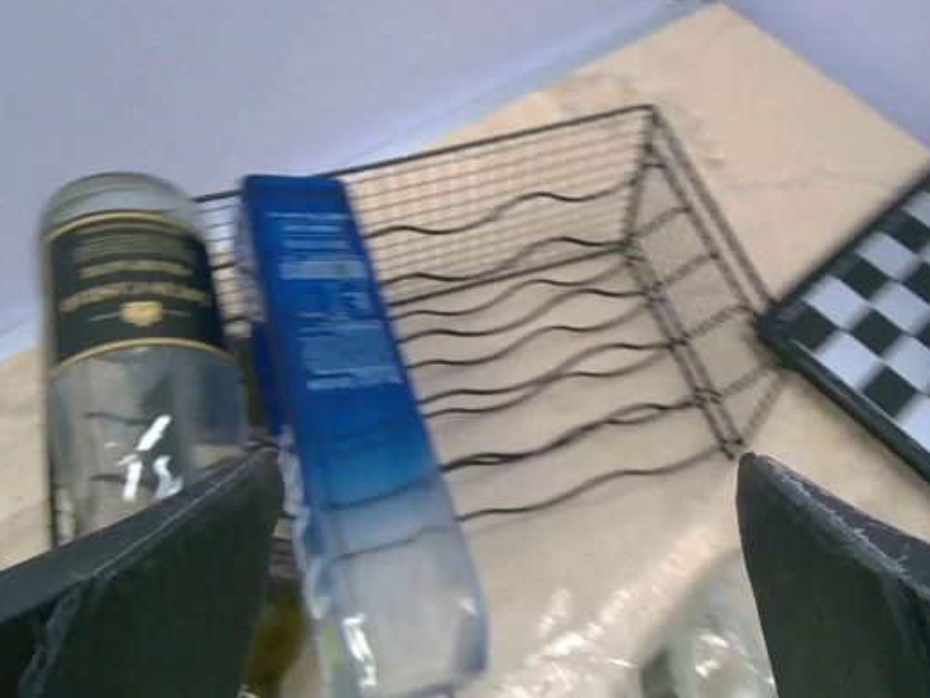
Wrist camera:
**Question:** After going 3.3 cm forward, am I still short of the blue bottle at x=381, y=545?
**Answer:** Yes

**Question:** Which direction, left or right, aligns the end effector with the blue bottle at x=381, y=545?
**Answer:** Left

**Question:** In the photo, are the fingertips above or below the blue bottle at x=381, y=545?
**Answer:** Above

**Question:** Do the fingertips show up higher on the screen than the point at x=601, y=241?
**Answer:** No

